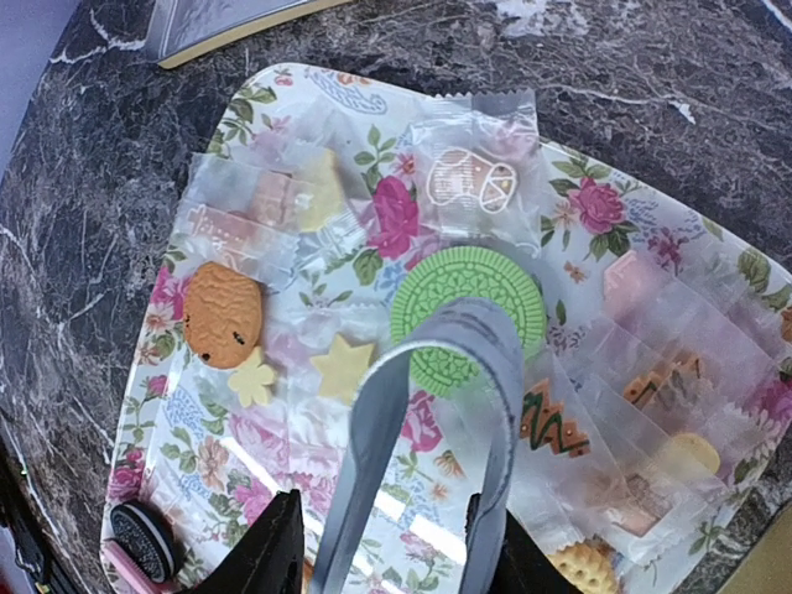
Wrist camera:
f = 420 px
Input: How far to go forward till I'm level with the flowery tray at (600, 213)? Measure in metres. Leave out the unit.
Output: 0.045
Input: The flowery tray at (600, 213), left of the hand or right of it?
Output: right
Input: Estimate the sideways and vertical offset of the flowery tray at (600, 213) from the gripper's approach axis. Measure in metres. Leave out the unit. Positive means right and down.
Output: 0.060, -0.062
